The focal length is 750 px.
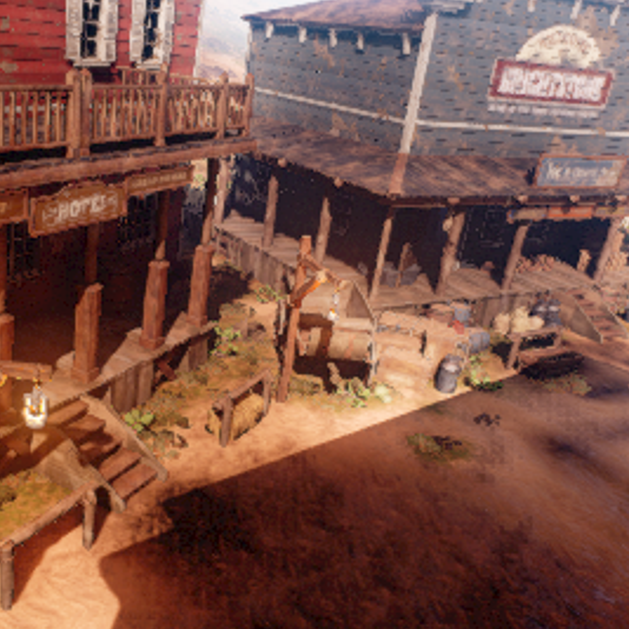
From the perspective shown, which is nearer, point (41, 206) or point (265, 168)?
point (41, 206)

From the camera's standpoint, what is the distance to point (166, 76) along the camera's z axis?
11552 mm

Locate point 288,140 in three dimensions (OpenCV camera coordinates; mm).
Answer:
(-882, -4927, 21895)

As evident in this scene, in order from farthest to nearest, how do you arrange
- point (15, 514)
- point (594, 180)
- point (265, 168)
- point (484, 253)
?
point (265, 168) > point (484, 253) > point (594, 180) > point (15, 514)

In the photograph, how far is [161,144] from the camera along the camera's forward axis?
11.9 meters

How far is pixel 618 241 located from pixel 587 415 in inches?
386

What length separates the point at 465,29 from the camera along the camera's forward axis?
64.9 ft

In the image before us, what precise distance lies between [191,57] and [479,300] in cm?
965

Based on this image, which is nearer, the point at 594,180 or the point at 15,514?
the point at 15,514

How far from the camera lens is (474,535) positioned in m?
11.9

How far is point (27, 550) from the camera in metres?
9.54

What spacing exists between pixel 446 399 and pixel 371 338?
2291mm

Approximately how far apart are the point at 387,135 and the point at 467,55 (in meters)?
2.68

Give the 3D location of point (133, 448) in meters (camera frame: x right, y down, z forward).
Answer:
(-2.96, 2.18, 11.76)

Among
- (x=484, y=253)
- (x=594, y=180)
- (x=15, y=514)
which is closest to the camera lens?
(x=15, y=514)

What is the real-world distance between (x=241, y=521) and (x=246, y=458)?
71.9 inches

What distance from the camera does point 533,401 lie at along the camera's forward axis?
56.5 feet

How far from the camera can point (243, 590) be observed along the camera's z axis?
969 centimetres

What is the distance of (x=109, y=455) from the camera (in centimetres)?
1193

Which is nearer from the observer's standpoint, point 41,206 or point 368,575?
point 41,206

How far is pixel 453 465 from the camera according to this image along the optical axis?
13885 millimetres

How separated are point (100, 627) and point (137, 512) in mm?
2410

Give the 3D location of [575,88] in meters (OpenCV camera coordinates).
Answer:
(7.16, -6.33, 23.05)
